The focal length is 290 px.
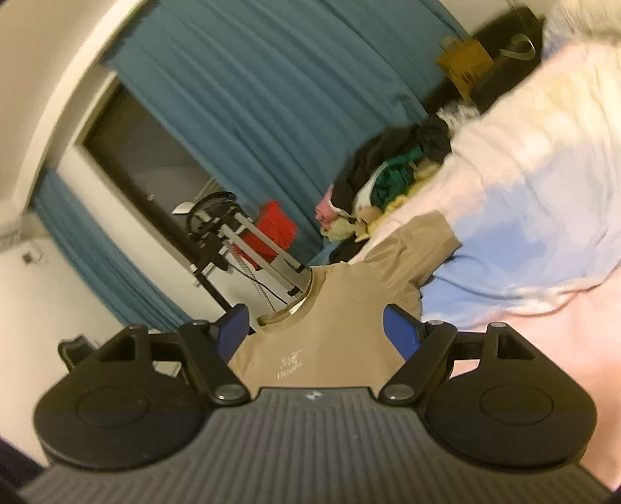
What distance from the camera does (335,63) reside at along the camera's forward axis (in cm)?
130.9

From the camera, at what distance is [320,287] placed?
0.586 metres

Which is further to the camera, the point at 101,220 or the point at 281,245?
the point at 101,220

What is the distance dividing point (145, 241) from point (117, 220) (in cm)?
27.1

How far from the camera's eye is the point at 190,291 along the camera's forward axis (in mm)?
1798

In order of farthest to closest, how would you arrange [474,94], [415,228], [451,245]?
[474,94] > [415,228] > [451,245]

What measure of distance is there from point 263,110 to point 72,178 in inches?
60.36

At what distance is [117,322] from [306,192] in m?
1.648

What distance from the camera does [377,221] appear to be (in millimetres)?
1119

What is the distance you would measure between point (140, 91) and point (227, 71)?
1.794 ft

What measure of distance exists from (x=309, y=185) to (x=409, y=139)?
2.025 ft

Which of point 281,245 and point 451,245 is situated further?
point 281,245

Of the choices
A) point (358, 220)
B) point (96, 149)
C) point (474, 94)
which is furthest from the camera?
point (96, 149)

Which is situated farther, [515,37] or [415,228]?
[515,37]

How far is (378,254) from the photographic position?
0.500m

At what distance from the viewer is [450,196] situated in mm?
465

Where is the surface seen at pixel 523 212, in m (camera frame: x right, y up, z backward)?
(0.273, 0.038, -0.304)

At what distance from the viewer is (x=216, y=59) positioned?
131.4cm

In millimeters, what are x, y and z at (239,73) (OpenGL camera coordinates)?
(-411, 920, -1342)

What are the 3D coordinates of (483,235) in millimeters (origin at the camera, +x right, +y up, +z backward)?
(227, 8, -344)

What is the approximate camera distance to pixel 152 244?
1.705 m

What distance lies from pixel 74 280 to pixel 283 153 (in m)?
1.752

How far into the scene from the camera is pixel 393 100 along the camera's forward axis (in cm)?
134.9
